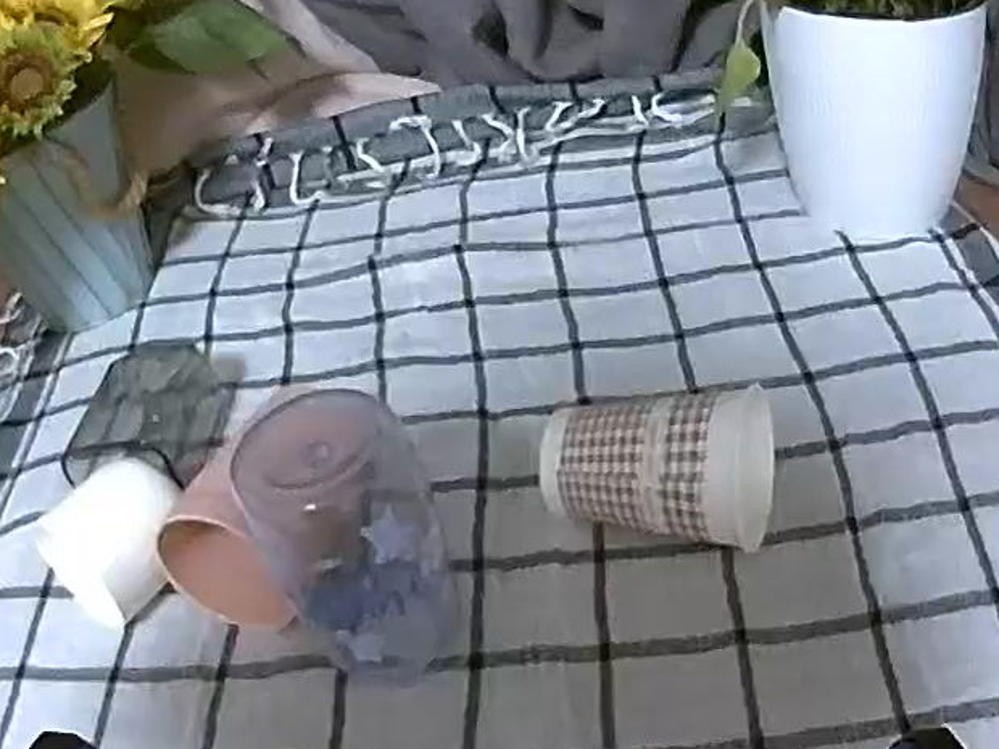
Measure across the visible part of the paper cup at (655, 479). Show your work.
Actual size: about 5.7 cm
Edge pixels: (650, 532), (663, 395)
Size in pixels = sqrt((663 - 650)^2 + (532 - 395)^2) = 138 px
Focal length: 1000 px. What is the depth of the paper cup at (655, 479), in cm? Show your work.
Distance from the camera = focal length * actual size / size in pixels = 1000 * 5.7 / 138 = 41.3 cm
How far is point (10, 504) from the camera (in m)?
0.544
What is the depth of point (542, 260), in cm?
61.6
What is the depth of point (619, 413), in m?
0.423
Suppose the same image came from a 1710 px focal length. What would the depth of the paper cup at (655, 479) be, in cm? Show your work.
Distance from the camera = focal length * actual size / size in pixels = 1710 * 5.7 / 138 = 70.6 cm
